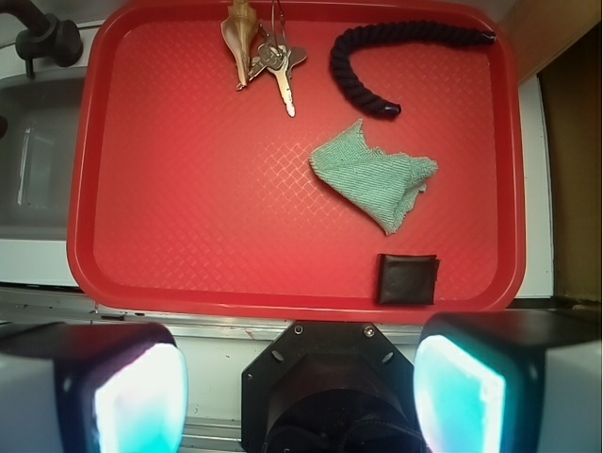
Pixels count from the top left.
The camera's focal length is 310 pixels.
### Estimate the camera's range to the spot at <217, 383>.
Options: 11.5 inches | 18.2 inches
11.5 inches

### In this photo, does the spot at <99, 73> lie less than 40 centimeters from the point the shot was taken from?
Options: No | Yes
Yes

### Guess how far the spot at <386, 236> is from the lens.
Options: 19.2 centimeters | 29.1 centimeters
29.1 centimeters

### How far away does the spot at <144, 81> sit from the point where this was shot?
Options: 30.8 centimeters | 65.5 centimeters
30.8 centimeters

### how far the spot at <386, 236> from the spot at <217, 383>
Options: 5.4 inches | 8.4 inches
8.4 inches

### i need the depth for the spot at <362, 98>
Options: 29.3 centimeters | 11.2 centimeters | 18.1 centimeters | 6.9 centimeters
29.3 centimeters

